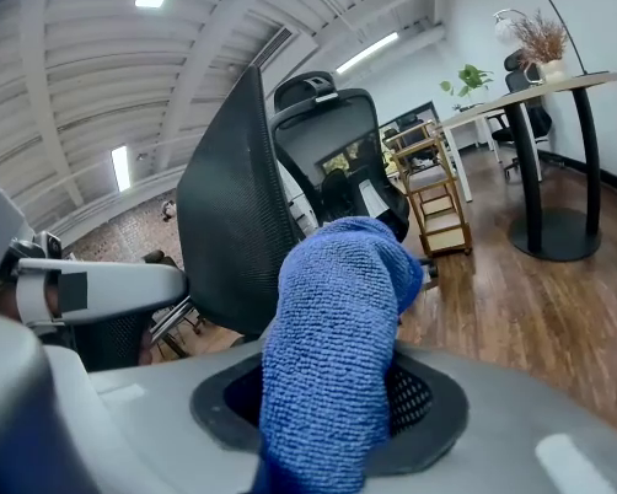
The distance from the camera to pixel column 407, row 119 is 8.9 ft.
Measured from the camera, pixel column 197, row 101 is 7.7 ft away.
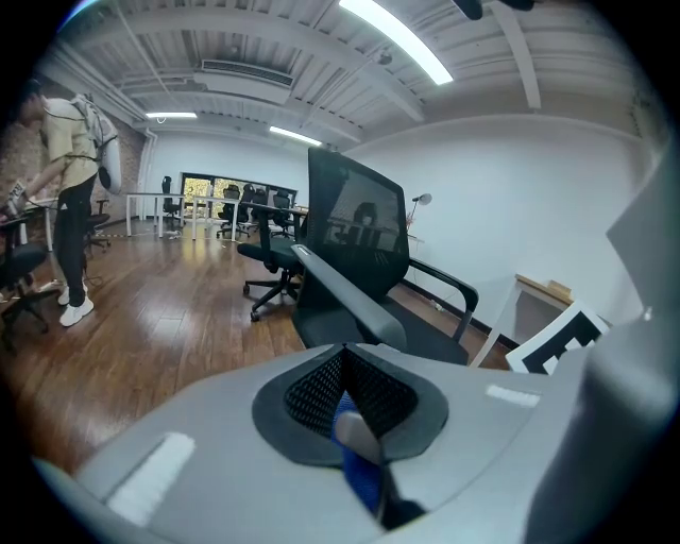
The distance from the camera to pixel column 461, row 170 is 5.3 ft.
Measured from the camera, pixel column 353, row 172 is 1.7 ft away.
